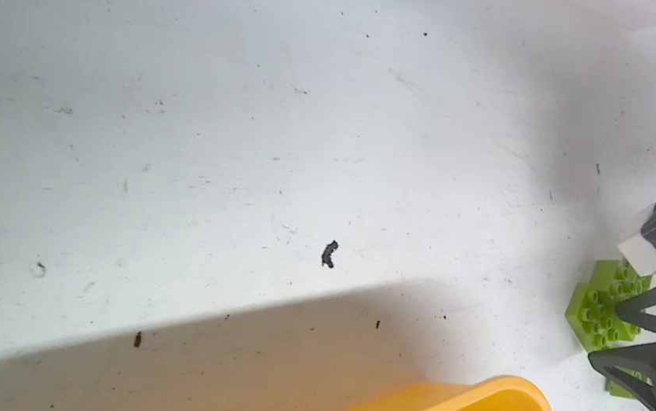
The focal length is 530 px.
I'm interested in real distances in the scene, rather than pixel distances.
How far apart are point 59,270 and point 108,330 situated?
0.02m

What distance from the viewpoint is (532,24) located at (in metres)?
0.36

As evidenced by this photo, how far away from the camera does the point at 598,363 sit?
0.36m

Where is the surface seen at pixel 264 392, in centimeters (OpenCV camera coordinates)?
(-2.5, 7.4, 22.7)

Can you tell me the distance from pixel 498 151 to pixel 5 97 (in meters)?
0.24

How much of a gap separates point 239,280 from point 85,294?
52 millimetres

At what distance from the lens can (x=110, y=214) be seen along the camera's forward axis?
0.670 ft

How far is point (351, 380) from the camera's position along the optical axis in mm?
251

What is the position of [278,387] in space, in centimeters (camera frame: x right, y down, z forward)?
(-2.0, 7.3, 23.1)

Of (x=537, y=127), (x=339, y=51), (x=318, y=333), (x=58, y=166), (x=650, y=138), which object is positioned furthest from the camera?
(x=650, y=138)

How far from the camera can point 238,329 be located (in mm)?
224

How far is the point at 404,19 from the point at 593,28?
21.3 cm

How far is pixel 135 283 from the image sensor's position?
0.675 ft

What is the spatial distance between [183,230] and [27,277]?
0.158 feet

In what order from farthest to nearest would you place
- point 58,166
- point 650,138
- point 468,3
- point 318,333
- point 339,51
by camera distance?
1. point 650,138
2. point 468,3
3. point 339,51
4. point 318,333
5. point 58,166

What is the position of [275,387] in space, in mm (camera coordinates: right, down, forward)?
(-21, 73, 230)

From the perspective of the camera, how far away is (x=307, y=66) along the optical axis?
0.833ft

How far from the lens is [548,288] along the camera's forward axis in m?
0.35

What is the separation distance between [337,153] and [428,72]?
0.260ft

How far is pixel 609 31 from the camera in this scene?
0.42 m

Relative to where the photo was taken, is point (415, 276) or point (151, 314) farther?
point (415, 276)

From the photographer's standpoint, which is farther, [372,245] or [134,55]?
[372,245]
